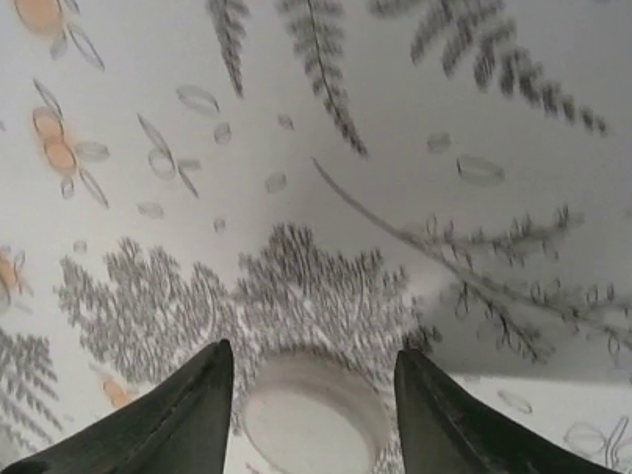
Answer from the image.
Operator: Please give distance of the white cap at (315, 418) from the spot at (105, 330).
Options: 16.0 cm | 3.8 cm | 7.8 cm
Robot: 7.8 cm
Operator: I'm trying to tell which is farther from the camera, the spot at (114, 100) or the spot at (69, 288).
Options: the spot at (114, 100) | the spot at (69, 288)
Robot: the spot at (69, 288)
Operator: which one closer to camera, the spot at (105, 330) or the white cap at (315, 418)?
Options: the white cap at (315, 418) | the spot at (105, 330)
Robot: the white cap at (315, 418)
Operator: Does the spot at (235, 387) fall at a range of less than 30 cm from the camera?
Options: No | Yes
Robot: Yes
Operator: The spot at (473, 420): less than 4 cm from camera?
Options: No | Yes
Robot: No
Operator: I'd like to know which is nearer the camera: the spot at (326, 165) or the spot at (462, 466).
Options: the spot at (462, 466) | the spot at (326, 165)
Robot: the spot at (462, 466)
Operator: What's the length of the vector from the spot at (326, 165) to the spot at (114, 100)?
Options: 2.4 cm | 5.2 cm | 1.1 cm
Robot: 5.2 cm
